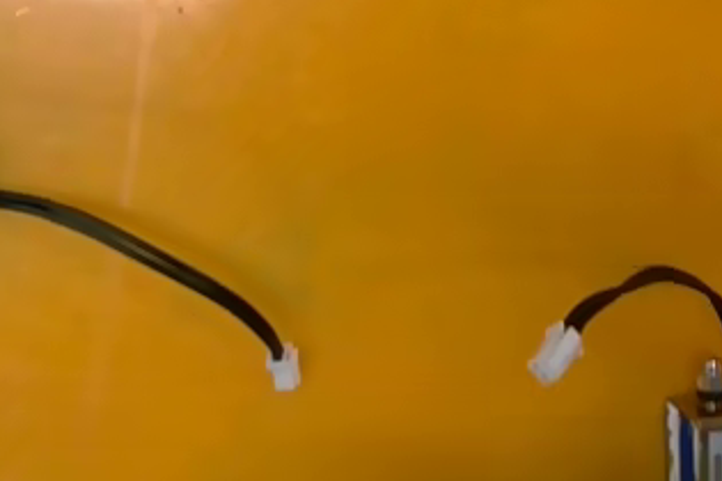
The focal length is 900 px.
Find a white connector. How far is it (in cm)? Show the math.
Pixel: (558, 349)
Opposite edges: (541, 383), (571, 329)
Span in the image = √((571 − 541)² + (383 − 329)²) = 62 px
True span ≈ 1.3 cm
Depth = focal length × true span / span in the image = 900 × 1.3 / 62 = 18.9 cm
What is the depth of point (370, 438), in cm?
18.1
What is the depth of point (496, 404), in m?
0.184
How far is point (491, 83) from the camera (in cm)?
17.9
